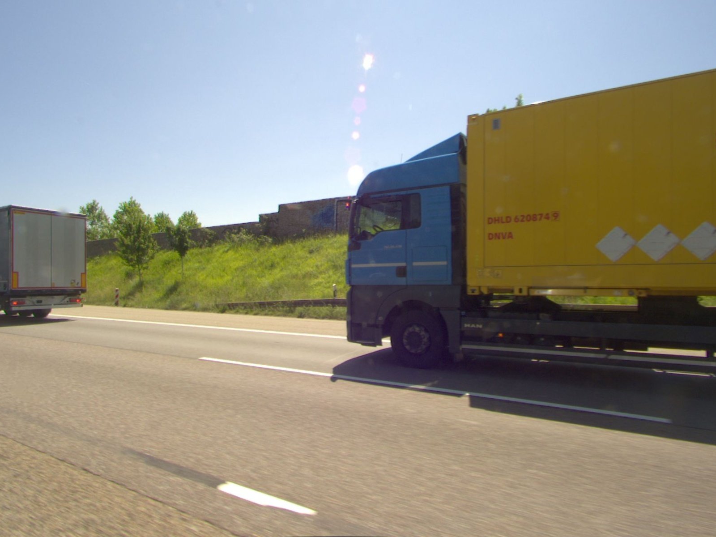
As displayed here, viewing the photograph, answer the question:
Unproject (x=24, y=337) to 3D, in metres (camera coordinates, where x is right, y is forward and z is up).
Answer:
(-8.88, 11.20, -1.75)

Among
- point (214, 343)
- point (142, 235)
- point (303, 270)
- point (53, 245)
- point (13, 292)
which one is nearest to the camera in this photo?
point (214, 343)

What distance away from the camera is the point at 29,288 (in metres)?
14.6

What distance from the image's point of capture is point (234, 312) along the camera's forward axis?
65.6 feet

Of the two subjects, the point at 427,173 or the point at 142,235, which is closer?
the point at 427,173

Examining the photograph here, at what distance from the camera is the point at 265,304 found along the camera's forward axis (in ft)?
63.9

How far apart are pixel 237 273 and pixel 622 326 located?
78.3 ft

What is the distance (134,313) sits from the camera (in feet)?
64.7

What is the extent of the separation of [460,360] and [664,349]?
3351mm

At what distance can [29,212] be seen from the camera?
1477 cm

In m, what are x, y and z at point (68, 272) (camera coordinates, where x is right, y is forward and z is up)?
(-10.80, 15.83, -0.13)

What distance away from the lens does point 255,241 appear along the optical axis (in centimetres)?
3182

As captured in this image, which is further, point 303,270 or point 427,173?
point 303,270

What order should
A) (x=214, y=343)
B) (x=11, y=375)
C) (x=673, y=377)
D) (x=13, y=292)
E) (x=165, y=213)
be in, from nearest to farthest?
(x=11, y=375) < (x=673, y=377) < (x=214, y=343) < (x=13, y=292) < (x=165, y=213)

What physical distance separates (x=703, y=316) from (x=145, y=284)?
108 ft

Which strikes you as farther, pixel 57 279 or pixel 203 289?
pixel 203 289

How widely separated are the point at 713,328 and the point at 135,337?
39.2 feet

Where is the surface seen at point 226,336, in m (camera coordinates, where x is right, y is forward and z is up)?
(-3.57, 11.72, -1.77)

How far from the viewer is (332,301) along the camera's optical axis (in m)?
17.5

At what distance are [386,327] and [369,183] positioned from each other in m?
2.53

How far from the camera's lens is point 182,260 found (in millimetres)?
29523

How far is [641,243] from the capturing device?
238 inches

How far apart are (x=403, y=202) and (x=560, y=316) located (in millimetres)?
3768
